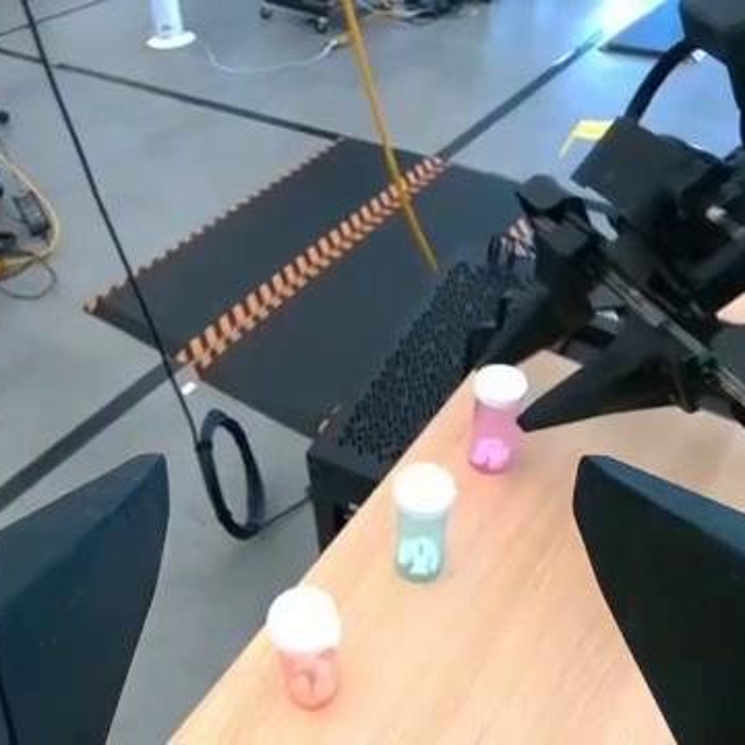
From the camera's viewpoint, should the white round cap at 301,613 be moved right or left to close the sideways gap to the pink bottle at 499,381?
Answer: Right
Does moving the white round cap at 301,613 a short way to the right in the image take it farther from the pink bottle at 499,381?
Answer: No
